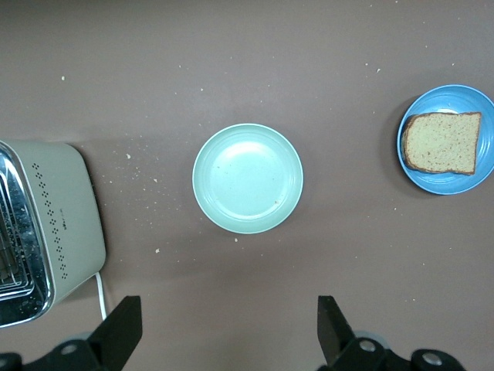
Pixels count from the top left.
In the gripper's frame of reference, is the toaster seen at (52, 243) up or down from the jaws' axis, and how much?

down by 0.032 metres

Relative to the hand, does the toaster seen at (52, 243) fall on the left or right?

left

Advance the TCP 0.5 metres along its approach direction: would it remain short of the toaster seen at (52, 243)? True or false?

false

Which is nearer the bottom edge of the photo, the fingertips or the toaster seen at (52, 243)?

the fingertips

